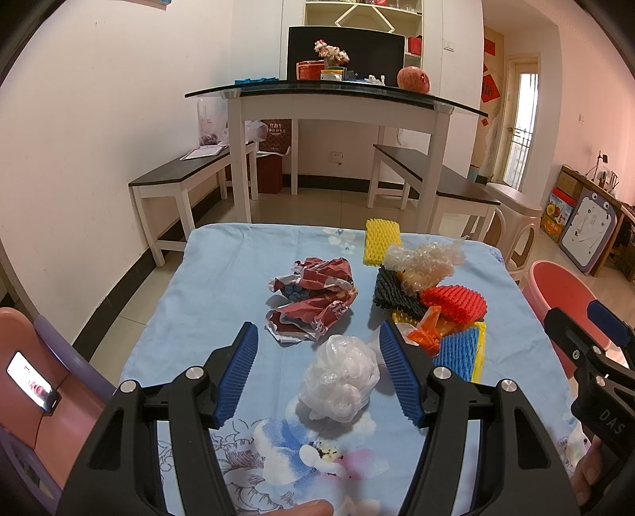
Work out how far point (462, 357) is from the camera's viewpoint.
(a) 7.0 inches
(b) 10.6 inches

(a) 7.0 inches

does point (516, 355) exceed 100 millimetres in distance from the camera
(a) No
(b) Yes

(b) Yes

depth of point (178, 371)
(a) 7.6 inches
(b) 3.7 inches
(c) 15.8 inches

(a) 7.6 inches

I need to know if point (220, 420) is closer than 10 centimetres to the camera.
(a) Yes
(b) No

(a) Yes

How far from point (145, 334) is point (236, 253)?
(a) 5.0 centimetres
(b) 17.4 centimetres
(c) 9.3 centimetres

(b) 17.4 centimetres

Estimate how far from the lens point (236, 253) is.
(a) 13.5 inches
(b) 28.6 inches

(a) 13.5 inches

